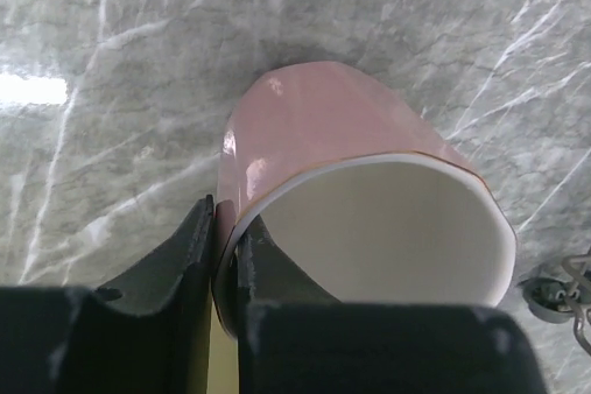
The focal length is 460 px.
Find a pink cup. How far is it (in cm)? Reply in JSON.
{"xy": [384, 213], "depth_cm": 17.5}
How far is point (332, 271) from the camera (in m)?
0.17
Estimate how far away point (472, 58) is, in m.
0.23
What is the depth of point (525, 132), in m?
0.27
